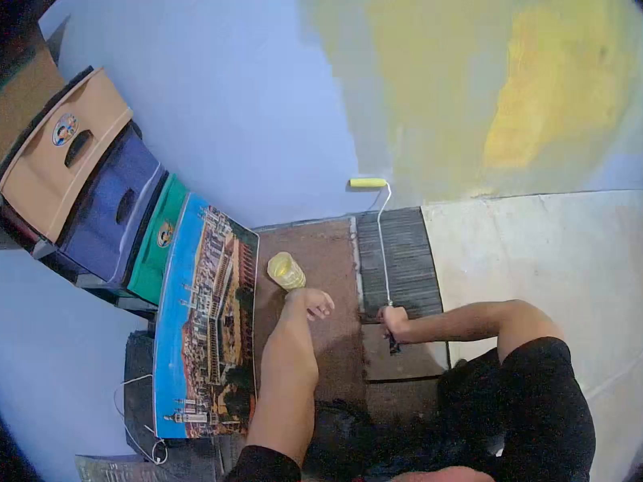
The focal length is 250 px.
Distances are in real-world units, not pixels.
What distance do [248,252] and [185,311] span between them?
1.255 feet

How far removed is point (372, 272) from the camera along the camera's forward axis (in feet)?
2.73

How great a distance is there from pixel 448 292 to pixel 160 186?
97.1 cm

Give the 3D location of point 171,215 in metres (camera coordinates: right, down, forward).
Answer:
(-0.457, -0.075, 0.651)

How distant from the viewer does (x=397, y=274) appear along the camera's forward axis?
784 mm

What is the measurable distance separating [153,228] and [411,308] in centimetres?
80.5

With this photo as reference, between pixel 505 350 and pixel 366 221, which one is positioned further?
pixel 366 221

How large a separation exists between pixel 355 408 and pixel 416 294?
0.41 m

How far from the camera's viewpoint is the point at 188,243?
67.2cm

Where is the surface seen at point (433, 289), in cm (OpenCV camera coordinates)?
(36.0, 15.9, 73.4)

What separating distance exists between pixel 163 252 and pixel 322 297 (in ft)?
1.54

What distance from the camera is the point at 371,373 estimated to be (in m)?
0.66

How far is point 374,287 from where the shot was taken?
0.80 meters

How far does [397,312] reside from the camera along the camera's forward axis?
1.889 ft

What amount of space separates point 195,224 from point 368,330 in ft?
2.11

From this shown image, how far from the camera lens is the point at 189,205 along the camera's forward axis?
725 millimetres

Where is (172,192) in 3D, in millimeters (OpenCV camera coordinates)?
(-468, -148, 661)

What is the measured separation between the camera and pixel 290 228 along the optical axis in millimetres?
991

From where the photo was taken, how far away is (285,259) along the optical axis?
2.495 feet
